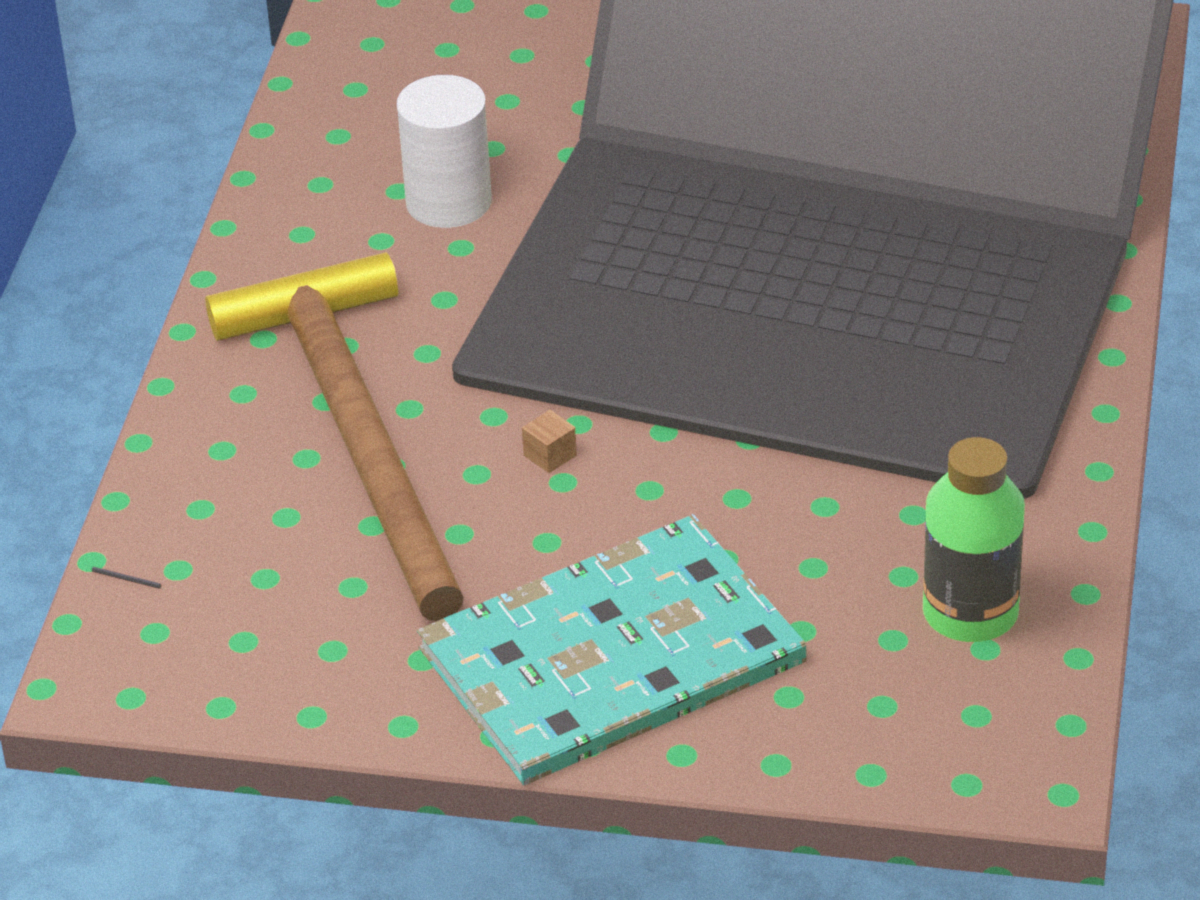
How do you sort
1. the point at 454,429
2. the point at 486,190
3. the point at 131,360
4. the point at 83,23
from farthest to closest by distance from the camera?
the point at 83,23 → the point at 131,360 → the point at 486,190 → the point at 454,429

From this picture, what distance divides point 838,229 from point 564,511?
0.278 metres

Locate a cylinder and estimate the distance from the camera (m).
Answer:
[444,151], 2.211 m

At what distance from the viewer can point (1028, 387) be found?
2.105 metres

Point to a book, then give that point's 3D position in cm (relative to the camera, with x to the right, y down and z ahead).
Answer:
(610, 648), at (0.6, 10.5, 196.1)

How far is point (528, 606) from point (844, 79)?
0.439 meters

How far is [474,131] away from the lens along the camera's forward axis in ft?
7.259

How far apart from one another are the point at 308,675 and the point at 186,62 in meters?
1.658

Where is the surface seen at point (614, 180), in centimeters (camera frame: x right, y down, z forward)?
(0.9, -16.4, 225.9)

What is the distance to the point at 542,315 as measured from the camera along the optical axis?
2.167 metres

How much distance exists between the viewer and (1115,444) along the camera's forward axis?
6.840 ft

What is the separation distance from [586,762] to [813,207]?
458 mm

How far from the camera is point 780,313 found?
2.159 meters

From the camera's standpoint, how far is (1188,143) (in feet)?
11.130

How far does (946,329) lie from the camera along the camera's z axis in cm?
214.4

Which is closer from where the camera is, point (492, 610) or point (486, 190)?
point (492, 610)

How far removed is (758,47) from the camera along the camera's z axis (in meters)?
2.253

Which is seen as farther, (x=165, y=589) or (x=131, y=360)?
(x=131, y=360)

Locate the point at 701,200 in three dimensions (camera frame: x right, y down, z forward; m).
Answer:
(0.061, -0.150, 2.240)
